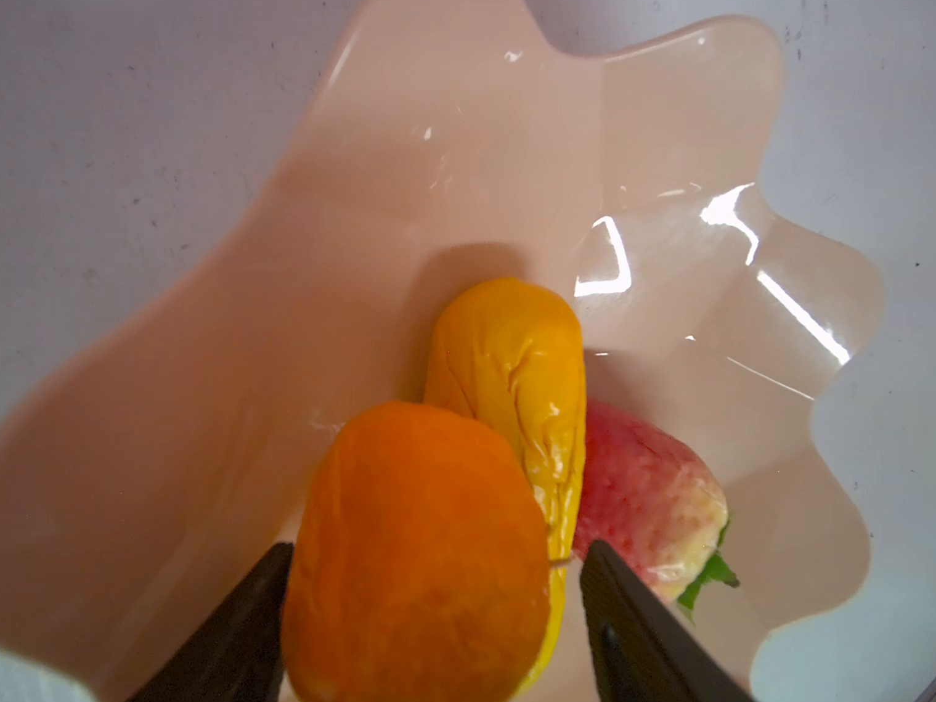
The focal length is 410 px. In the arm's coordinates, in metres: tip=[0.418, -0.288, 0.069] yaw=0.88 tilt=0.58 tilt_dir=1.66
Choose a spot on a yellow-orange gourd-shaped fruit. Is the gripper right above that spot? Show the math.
Yellow-orange gourd-shaped fruit: pixel (415, 609)
Spot straight below the gripper: (429, 574)
Error right in the picture ≈ -0.013 m
Error up in the picture ≈ 0.010 m (measured parallel to the ground, though from here the point appears below the landing spot)
Picture right, in the arm's axes = (cos(yaw), sin(yaw)) = (cos(0.88), sin(0.88)) = (0.637, 0.771)
Picture up, in the arm's axes = (-sin(yaw), cos(yaw)) = (-0.771, 0.637)
Move = error right · picture right + error up · picture up = -0.013 · (0.637, 0.771) + 0.010 · (-0.771, 0.637) = (-0.016, -0.004) m
Target = tip + move = (0.418, -0.288) + (-0.016, -0.004) = (0.402, -0.292) m
Length of the move = √((-0.016)² + (-0.004)²) = 0.016 m
Lined up (within 0.02 m)? 0.016 < 0.02, so yes
